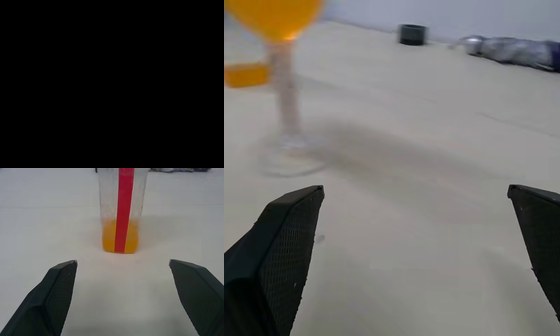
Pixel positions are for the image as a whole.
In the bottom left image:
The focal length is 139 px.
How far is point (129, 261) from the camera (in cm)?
16.4
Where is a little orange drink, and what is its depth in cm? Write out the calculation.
Position in the image: (120, 240)
Edges: (100, 210), (141, 210)
Apparent span = 141 - 100 = 41 px
Actual span ≈ 4.4 cm
Depth = focal length · actual span / apparent span = 139 · 4.4 / 41 = 14.9 cm
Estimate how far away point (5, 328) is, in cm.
5.3
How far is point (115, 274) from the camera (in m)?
0.148
